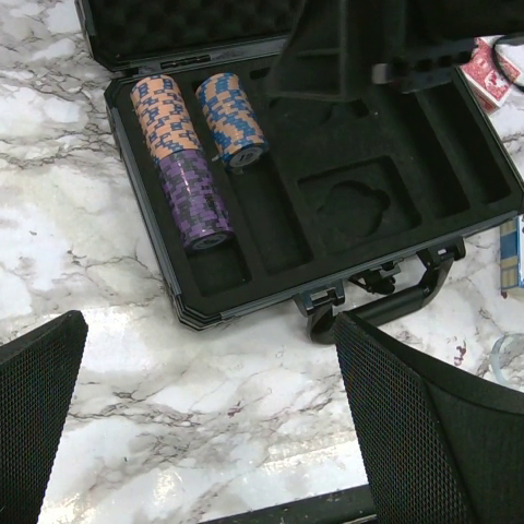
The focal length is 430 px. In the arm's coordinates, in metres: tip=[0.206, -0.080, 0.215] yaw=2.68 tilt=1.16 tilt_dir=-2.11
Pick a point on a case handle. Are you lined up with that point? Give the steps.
Case handle: pixel (407, 300)
Where the gripper would land if it went straight down: (172, 360)
Error right in the picture ≈ 0.200 m
Error up in the picture ≈ 0.051 m
Picture right, in the arm's axes = (cos(yaw), sin(yaw)) = (cos(2.68), sin(2.68)) = (-0.895, 0.445)
Picture up, in the arm's axes = (-sin(yaw), cos(yaw)) = (-0.445, -0.895)
Move = error right · picture right + error up · picture up = 0.200 · (-0.895, 0.445) + 0.051 · (-0.445, -0.895) = (-0.202, 0.043) m
New position = tip + move = (0.206, -0.080) + (-0.202, 0.043) = (0.004, -0.037) m
Length of the move = √((-0.202)² + 0.043²) = 0.207 m
Lined up (within 0.02 m)? 0.207 ≥ 0.02, so no
